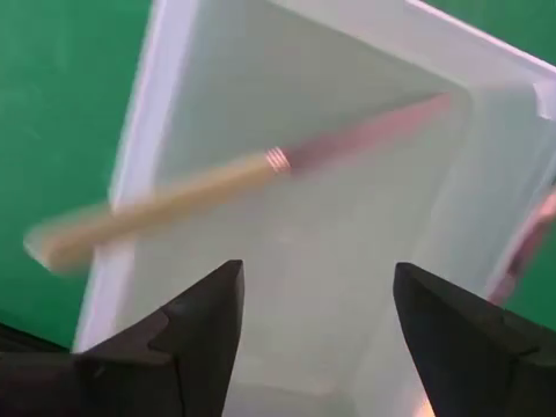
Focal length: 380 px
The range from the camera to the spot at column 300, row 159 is 218 millimeters.
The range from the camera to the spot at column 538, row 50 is 221 millimeters.
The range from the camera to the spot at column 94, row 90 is 194 millimeters.
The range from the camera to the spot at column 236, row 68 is 199 millimeters.
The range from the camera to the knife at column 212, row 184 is 163 millimeters.
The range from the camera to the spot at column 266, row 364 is 258 millimeters.
